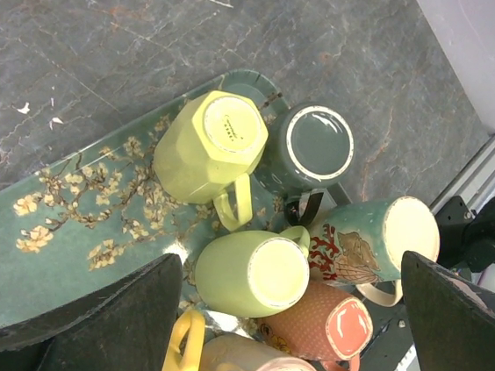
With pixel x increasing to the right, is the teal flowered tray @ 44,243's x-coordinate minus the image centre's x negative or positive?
Negative

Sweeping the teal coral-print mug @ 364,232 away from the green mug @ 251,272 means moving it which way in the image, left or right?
Right

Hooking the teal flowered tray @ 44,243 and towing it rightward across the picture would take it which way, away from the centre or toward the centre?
Toward the centre

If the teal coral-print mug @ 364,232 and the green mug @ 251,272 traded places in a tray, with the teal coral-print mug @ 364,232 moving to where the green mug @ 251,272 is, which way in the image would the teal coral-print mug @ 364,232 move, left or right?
Left

